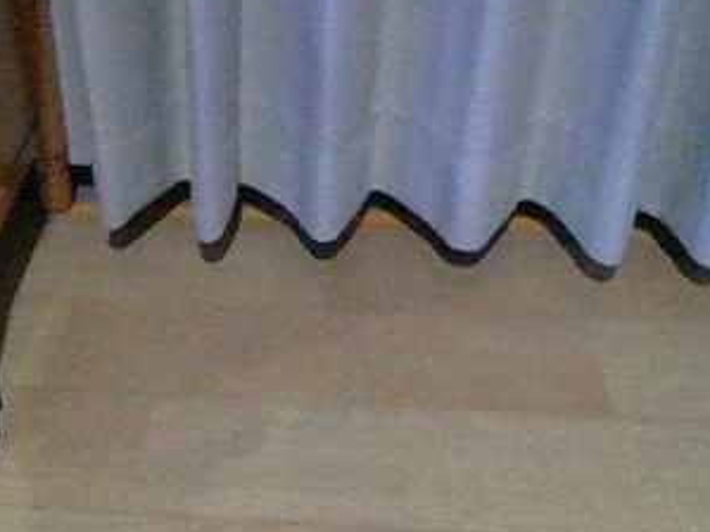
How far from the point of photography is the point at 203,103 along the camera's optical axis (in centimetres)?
90.8

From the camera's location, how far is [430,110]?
94.8cm

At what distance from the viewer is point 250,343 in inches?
35.49

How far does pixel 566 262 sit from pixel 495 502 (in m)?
0.323

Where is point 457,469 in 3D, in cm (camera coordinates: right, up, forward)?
(8.3, -16.5, 80.1)

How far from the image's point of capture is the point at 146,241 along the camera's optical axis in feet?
3.377

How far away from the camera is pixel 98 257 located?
3.270ft

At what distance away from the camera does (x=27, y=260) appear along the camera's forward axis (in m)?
0.992

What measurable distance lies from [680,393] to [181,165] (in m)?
0.546

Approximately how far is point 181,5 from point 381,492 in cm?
49.5

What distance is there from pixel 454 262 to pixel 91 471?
430 mm

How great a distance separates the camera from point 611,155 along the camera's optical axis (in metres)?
0.912

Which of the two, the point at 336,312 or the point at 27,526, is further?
the point at 336,312

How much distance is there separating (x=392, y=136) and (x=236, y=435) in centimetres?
35.1

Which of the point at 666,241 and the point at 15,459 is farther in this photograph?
the point at 666,241

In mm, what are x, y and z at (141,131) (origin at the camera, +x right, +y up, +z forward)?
(-222, 139, 962)

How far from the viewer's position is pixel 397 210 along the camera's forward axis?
3.565 feet

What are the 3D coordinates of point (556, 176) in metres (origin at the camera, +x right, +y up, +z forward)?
(0.210, 0.094, 1.000)

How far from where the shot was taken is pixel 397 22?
2.932 ft

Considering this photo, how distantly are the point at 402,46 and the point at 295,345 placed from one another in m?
0.306
